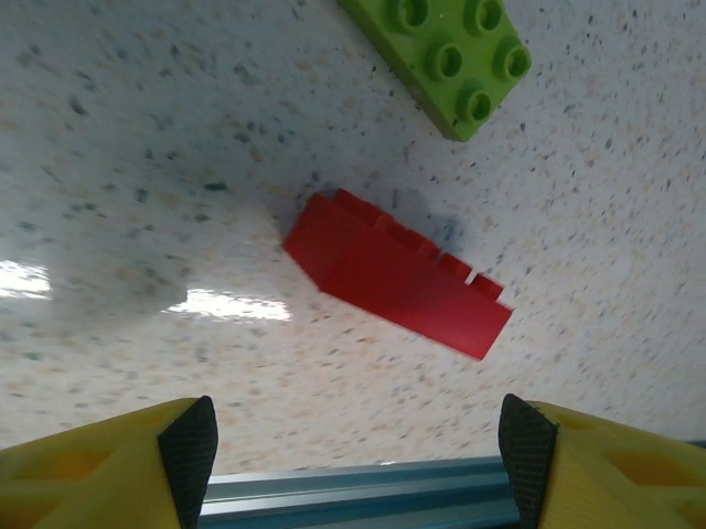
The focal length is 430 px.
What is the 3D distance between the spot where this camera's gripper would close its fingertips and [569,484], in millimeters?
42

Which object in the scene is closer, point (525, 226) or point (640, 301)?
point (525, 226)

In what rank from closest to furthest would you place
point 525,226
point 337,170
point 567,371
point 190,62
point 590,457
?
point 590,457, point 190,62, point 337,170, point 525,226, point 567,371

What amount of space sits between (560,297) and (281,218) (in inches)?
5.26

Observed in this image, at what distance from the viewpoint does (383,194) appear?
0.132m

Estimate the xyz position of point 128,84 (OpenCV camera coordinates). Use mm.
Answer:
(-50, -40, 95)

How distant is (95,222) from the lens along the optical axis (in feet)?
0.336

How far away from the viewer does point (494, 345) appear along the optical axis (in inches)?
7.17

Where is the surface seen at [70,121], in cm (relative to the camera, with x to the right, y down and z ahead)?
(-6.2, -3.1, 9.3)

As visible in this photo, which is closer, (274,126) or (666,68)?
(274,126)

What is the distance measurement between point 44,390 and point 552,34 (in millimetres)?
182

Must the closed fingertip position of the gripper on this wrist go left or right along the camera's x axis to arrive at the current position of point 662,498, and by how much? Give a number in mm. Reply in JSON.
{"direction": "right", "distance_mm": 39}

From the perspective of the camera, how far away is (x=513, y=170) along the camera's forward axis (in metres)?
0.151

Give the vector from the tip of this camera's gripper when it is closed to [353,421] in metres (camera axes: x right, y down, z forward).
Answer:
(-0.001, 0.026, 0.071)

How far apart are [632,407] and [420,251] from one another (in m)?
0.232

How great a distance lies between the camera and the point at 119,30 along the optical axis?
0.091 metres

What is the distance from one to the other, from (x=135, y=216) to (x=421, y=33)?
0.086m

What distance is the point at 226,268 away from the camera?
12.0cm

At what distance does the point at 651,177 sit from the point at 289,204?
6.36 inches

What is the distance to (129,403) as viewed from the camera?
0.405 feet

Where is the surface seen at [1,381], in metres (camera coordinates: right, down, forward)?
(-0.088, 0.030, 0.107)

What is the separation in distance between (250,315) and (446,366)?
0.282ft

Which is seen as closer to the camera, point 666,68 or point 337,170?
point 337,170

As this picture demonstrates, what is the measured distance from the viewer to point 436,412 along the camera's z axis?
0.599 ft

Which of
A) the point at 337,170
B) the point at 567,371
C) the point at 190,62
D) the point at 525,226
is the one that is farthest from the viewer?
the point at 567,371

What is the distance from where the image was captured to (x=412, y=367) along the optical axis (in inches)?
6.54

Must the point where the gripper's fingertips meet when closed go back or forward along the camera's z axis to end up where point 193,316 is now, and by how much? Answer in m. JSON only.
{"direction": "forward", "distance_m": 0.029}
